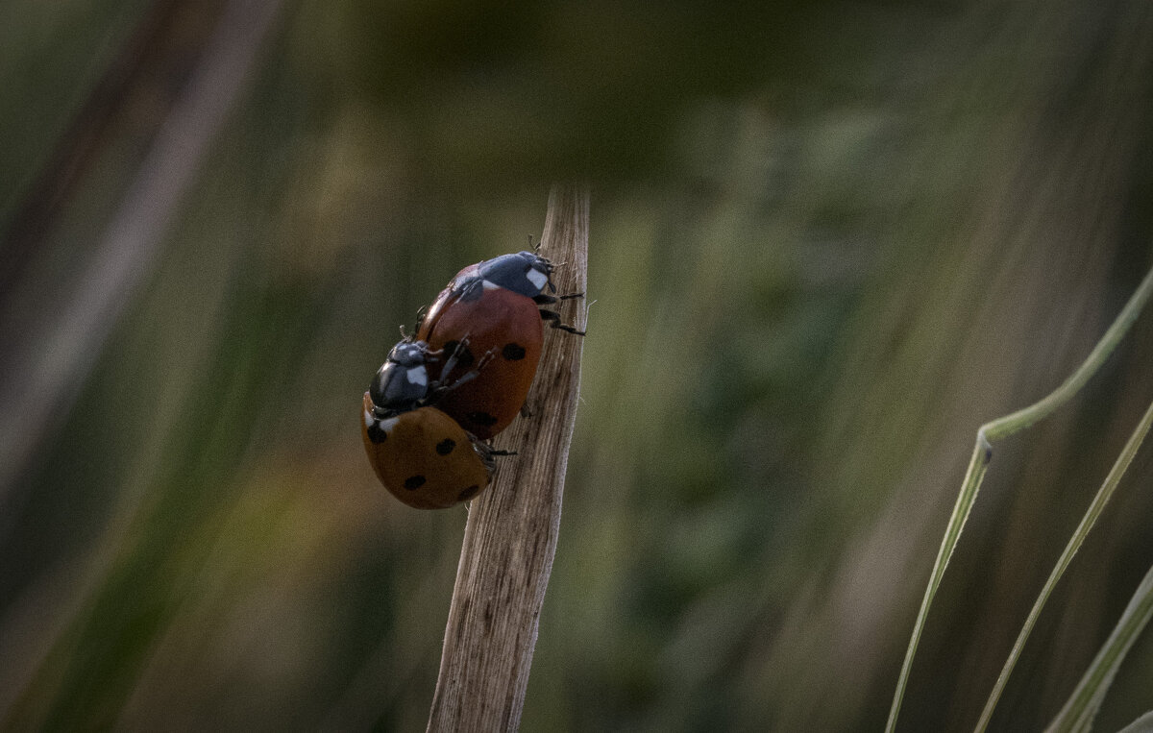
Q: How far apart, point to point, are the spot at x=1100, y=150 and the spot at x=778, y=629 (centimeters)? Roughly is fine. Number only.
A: 2
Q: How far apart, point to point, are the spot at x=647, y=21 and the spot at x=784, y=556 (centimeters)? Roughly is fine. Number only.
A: 3
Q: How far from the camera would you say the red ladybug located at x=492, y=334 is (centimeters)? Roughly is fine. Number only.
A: 4
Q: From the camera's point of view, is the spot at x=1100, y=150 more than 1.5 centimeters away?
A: Yes.
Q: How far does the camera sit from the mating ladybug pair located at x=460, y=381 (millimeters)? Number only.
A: 46
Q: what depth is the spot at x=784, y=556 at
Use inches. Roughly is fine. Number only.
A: 2
